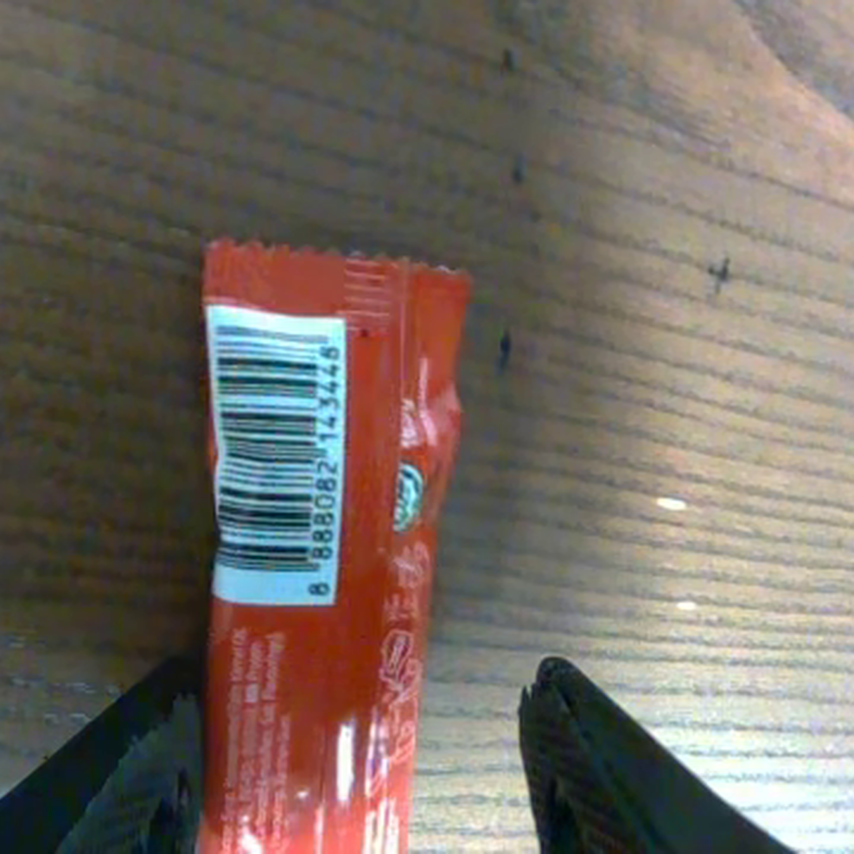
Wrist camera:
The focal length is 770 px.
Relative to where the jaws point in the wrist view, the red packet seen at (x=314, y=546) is two centimetres up.
